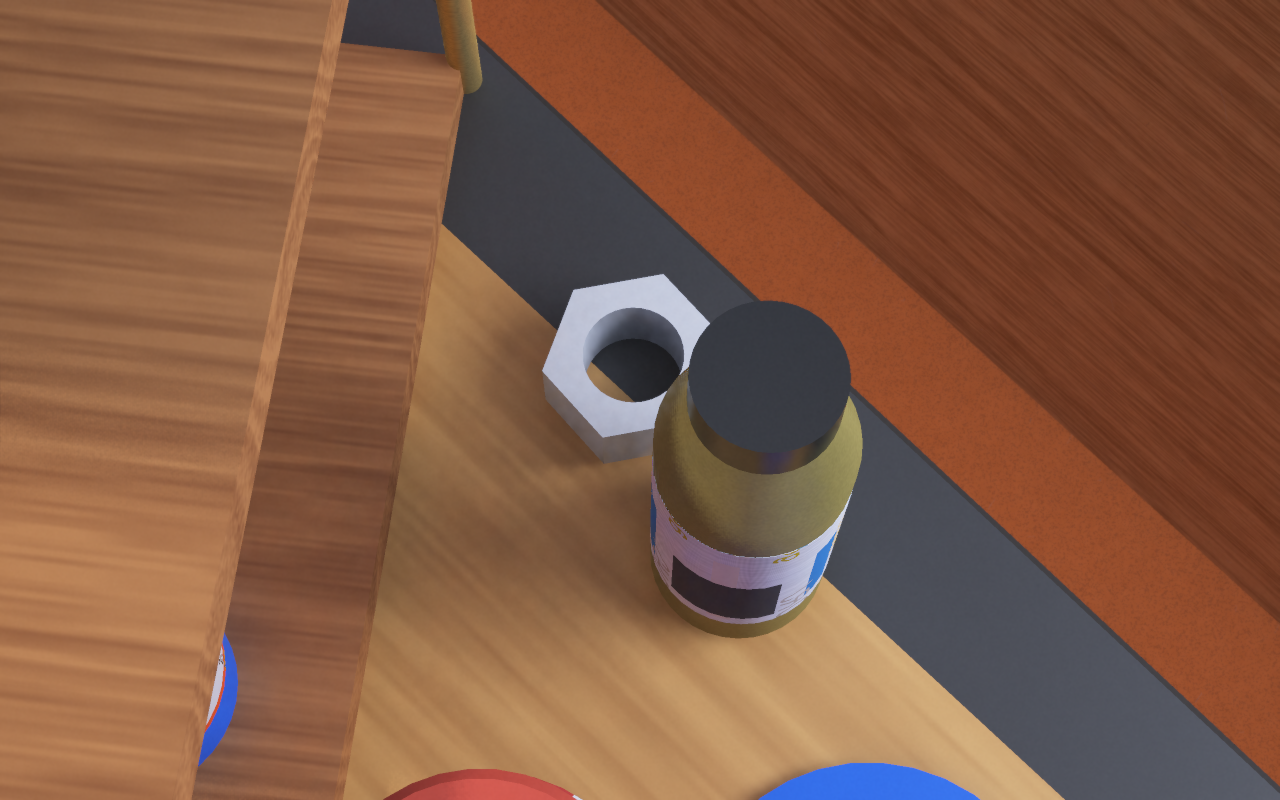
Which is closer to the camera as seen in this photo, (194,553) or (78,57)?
(194,553)

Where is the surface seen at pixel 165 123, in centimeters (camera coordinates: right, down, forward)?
(-8.2, -4.8, 34.4)

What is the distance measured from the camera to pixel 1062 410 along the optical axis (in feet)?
4.355

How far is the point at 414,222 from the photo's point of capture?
499 mm

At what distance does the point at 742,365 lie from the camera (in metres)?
0.368

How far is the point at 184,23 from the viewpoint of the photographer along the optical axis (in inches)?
13.79

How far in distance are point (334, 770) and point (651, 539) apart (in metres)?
0.089

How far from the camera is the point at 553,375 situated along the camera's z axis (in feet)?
1.563

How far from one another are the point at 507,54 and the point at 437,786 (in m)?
1.144

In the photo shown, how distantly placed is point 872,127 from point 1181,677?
1.332 feet

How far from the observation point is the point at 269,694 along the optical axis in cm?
45.9

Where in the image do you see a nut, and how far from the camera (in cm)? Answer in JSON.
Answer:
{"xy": [600, 328], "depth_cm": 48.7}

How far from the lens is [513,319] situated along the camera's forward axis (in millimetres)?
503

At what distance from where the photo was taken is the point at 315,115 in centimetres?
34.9

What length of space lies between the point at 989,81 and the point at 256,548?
71.8cm

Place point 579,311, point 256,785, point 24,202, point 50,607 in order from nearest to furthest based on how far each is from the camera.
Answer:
point 50,607 → point 24,202 → point 256,785 → point 579,311

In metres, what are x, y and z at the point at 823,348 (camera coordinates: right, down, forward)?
(0.034, -0.010, 0.370)

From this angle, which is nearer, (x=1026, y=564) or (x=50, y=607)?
(x=50, y=607)
